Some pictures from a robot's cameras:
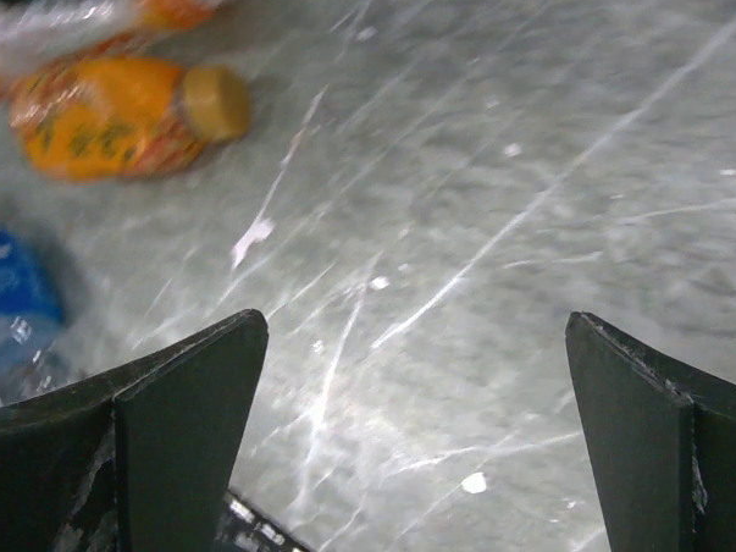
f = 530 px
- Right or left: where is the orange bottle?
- Left
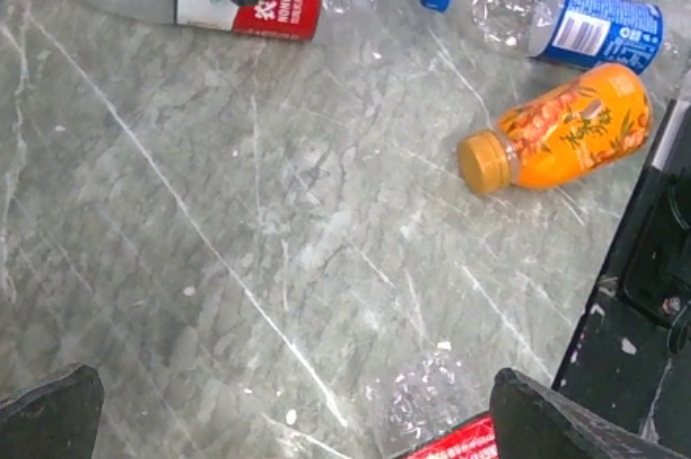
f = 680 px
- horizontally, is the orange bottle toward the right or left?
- Right
